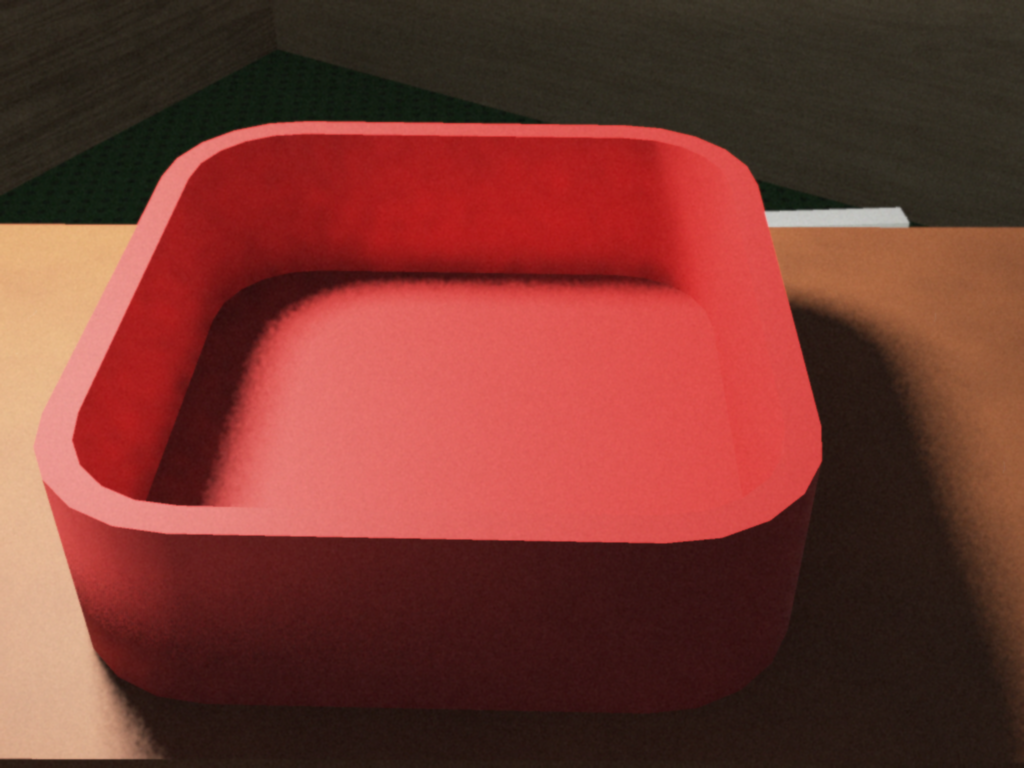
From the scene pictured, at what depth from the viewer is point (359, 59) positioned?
393.1 cm

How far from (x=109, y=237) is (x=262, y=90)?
3.608 metres

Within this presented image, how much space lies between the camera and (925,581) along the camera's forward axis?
0.280 metres

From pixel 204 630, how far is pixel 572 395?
0.123m

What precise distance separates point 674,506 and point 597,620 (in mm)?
65

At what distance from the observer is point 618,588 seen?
23.0cm

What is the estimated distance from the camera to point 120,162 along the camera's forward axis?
3.479 metres

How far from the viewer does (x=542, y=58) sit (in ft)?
11.706

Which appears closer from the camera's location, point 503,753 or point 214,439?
point 503,753

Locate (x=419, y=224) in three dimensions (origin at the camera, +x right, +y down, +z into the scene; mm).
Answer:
(-27, -46, 365)

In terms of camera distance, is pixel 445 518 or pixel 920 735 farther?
pixel 920 735

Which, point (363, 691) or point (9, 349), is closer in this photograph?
point (363, 691)

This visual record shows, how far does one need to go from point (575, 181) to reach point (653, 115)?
3.213 metres

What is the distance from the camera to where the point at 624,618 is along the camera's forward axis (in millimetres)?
235

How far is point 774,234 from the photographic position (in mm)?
398

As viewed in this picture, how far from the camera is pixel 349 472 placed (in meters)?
0.304

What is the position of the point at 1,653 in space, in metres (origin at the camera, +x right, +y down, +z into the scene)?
(-0.106, 0.056, 0.264)

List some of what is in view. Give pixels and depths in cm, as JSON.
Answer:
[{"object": "tray", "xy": [439, 393], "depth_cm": 32.8}]
